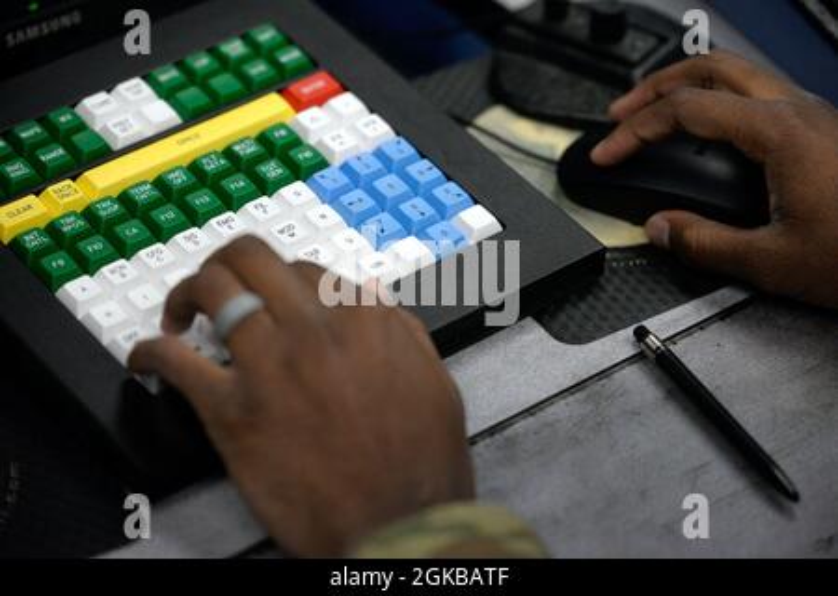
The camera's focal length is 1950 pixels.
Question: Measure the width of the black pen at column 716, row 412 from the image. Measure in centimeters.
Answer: 0.8 cm or so.

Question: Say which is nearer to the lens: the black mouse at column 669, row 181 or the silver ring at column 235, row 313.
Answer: The silver ring is in front.

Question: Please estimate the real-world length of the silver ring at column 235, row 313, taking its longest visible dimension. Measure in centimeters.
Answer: Best guess, 2.5 cm.

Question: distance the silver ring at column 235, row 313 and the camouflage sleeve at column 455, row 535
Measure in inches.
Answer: Best guess: 5.6 in.

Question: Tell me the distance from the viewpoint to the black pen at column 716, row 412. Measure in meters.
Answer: Roughly 0.963 m from the viewpoint.

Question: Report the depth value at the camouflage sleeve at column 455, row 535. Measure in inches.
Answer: Its depth is about 34.3 in.

